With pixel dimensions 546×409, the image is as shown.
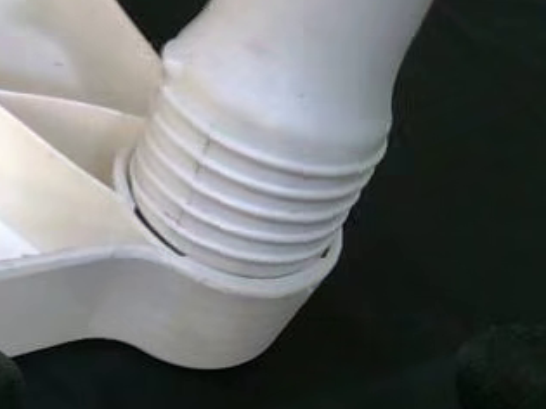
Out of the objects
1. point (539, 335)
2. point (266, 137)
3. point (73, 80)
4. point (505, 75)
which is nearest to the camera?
point (539, 335)

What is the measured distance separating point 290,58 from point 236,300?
60 mm

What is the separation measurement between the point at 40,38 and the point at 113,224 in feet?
0.36

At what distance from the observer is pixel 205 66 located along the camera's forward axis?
0.502 ft

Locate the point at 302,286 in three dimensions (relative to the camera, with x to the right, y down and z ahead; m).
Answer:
(0.007, 0.021, 0.179)

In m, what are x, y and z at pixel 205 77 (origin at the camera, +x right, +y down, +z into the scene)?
(-0.015, -0.027, 0.153)

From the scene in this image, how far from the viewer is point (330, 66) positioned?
147 millimetres

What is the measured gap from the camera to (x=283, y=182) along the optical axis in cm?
15.7

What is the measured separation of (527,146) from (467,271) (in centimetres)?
11.8

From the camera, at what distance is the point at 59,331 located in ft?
0.57

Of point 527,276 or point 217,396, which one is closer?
point 217,396

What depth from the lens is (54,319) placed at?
168 mm

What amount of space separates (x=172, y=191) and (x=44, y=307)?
4.1cm

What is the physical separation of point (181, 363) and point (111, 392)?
0.069 feet

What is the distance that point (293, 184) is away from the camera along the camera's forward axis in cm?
15.7

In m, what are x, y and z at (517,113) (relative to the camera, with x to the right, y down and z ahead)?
(0.125, -0.046, 0.391)

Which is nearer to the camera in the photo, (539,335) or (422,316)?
(539,335)

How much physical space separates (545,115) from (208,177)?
0.29 m

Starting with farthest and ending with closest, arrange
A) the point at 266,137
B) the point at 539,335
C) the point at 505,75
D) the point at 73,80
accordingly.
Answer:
the point at 505,75, the point at 73,80, the point at 266,137, the point at 539,335

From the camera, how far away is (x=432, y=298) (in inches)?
10.06

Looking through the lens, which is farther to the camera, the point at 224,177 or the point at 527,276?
the point at 527,276

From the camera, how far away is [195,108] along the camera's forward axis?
155 millimetres

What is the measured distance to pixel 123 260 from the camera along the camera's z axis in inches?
6.40
